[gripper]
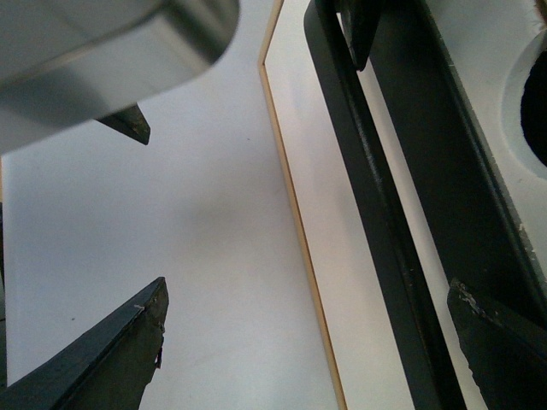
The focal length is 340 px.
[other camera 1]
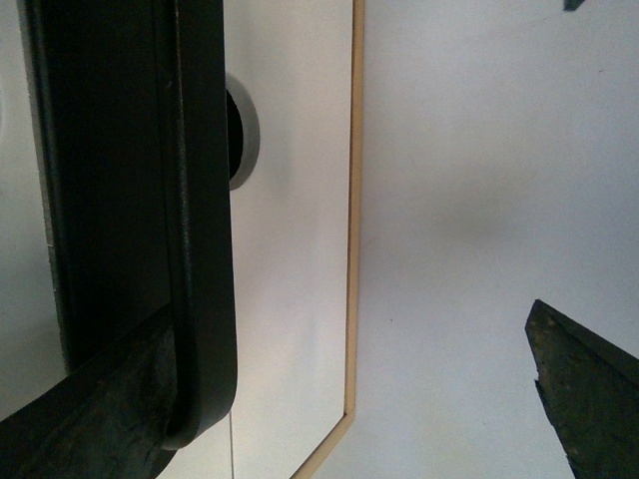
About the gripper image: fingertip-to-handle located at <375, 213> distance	3.0 cm
